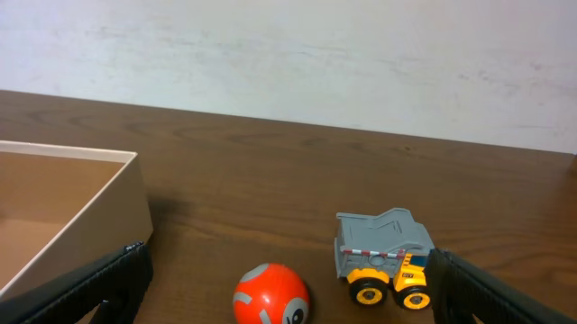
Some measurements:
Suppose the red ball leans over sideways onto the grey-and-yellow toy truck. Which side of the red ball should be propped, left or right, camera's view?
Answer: right
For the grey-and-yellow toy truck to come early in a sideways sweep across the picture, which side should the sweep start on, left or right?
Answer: right
